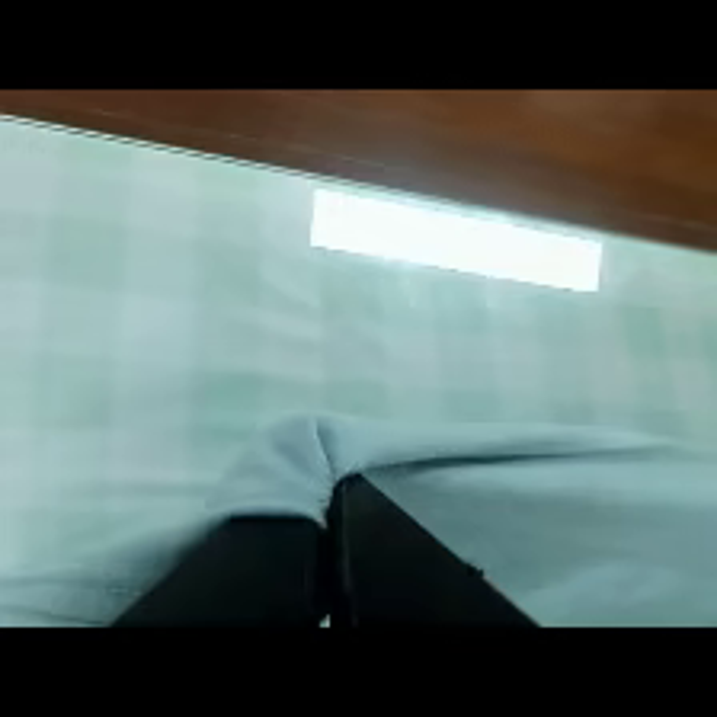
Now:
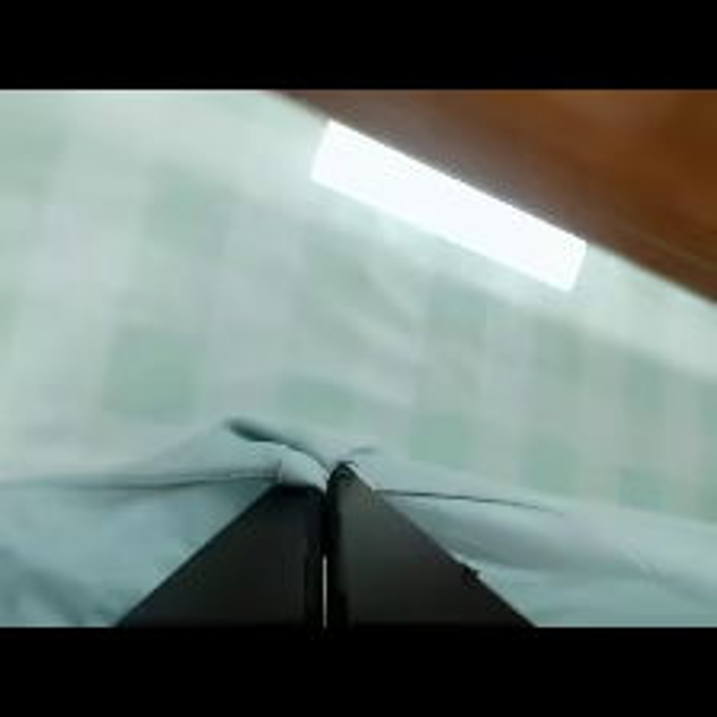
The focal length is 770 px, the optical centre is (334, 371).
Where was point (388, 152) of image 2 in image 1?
[264, 174]
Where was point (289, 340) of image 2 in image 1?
[196, 339]
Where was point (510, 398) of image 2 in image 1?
[417, 359]
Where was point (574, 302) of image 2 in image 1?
[468, 269]
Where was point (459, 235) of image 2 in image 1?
[342, 230]
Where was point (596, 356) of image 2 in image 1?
[499, 312]
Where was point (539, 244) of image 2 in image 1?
[423, 227]
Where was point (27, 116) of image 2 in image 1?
out of view
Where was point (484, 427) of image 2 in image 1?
[396, 386]
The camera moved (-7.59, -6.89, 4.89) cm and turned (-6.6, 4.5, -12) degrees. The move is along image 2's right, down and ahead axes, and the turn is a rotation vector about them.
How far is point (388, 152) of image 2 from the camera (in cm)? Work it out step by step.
Same point in image 1: (264, 174)
Lens distortion: small
Corrected for the turn = (264, 174) rotated by (6.6, -4.5, 12) degrees = (253, 57)
Shift in x = 253 - 388 = -135 px
Pixels from centre = 253 - 334 = -81 px
Depth = (focal length * move right - pixels from centre * move ahead) / shift = (770 * (-7.59) - (-81) * 4.89) / (-135) = (-5844.3 - (-396.09)) / (-135) = -5448.21 / (-135) = 40.4 cm
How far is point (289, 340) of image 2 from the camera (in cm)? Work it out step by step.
Same point in image 1: (196, 339)
Lens distortion: small
Corrected for the turn = (196, 339) rotated by (6.6, -4.5, 12) degrees = (150, 213)
Shift in x = 150 - 289 = -139 px
Pixels from centre = 150 - 334 = -184 px
Depth = (focal length * move right - pixels from centre * move ahead) / shift = (770 * (-7.59) - (-184) * 4.89) / (-139) = (-5844.3 - (-899.76)) / (-139) = -4944.54 / (-139) = 35.6 cm
